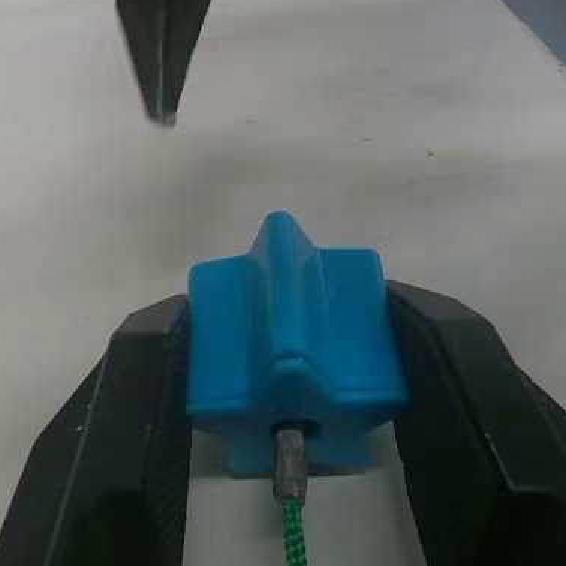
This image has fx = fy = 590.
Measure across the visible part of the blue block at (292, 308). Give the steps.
Actual span ≈ 3.1 cm
Opposite edges: (286, 212), (299, 421)
Apparent span = √((299 - 286)² + (421 - 212)²) = 209 px
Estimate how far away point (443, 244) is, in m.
0.128
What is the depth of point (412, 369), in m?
0.077
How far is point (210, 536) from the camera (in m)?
0.090
